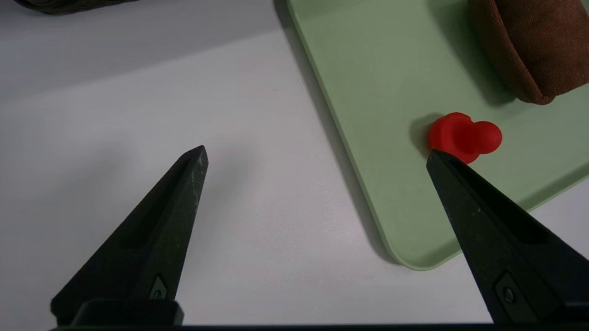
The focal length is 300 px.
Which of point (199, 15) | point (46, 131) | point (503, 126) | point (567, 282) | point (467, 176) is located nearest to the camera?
point (567, 282)

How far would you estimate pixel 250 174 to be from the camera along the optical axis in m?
0.222

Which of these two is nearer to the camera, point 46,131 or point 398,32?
point 46,131

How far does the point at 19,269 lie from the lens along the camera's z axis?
181 mm

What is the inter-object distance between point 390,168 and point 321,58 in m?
0.108

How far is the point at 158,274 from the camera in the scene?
0.076 metres

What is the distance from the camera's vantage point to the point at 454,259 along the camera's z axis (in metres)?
0.255

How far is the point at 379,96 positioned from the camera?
255 mm

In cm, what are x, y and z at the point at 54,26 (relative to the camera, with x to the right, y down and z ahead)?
(-16.6, -9.8, 20.3)

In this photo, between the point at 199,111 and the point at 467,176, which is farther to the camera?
the point at 199,111

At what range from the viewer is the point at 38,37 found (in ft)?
0.656

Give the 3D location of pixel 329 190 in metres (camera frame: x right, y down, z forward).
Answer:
(0.028, 0.018, 0.236)

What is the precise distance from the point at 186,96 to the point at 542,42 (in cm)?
28.6

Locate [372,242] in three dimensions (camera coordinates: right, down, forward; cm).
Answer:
(6.3, 6.1, 23.9)

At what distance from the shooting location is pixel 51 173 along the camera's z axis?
0.192 metres

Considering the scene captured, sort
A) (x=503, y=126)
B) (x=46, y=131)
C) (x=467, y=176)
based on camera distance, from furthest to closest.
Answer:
(x=503, y=126) > (x=46, y=131) > (x=467, y=176)

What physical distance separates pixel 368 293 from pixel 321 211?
75 millimetres

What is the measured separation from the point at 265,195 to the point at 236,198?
0.022 metres

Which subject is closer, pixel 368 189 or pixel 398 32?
pixel 368 189

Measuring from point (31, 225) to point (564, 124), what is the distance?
467 millimetres

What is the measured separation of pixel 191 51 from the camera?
0.224 m

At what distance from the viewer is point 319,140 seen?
9.41 inches

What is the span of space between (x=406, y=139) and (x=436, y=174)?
150 millimetres
